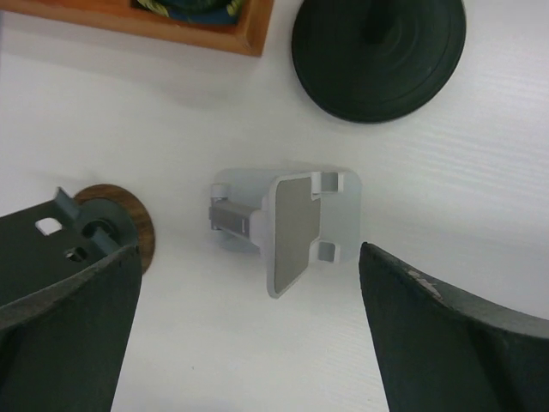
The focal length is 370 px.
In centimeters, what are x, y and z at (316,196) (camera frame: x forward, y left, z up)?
(26.1, -2.9, 0.6)

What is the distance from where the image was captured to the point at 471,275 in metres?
0.267

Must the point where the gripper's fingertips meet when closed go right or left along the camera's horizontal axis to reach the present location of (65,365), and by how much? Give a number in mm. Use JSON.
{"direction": "left", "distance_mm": 40}

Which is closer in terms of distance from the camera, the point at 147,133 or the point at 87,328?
the point at 87,328

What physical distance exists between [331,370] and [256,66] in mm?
243

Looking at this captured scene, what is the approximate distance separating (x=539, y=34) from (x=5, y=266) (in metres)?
0.362

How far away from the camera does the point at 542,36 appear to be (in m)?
0.242

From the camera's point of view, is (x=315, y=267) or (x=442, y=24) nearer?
(x=442, y=24)

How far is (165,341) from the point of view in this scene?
1.062 ft

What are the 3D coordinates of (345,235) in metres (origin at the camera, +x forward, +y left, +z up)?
(0.275, -0.052, -0.022)

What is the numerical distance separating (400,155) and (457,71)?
65mm

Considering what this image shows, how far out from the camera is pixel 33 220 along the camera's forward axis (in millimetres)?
249

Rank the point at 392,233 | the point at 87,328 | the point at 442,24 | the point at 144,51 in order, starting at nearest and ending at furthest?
the point at 87,328
the point at 442,24
the point at 392,233
the point at 144,51

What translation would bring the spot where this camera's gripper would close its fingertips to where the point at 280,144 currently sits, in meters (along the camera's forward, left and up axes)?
(0.134, -0.015, 0.066)

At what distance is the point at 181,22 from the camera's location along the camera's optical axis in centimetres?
23.7

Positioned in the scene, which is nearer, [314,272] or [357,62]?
[357,62]

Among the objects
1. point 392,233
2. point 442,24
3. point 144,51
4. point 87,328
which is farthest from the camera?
point 144,51

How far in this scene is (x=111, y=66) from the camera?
304mm

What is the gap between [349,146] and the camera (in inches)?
10.76

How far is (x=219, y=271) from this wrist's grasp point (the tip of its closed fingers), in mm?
165

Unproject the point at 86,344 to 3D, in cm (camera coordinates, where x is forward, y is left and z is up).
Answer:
(9.5, 5.0, -3.7)

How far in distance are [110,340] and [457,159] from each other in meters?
0.242

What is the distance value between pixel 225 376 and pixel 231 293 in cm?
7.5

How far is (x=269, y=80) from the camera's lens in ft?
0.915

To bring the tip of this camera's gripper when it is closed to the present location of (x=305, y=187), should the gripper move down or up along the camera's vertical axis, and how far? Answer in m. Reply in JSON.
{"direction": "up", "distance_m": 0.030}

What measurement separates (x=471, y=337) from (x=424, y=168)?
0.684 feet

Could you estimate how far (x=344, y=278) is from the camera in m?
0.285
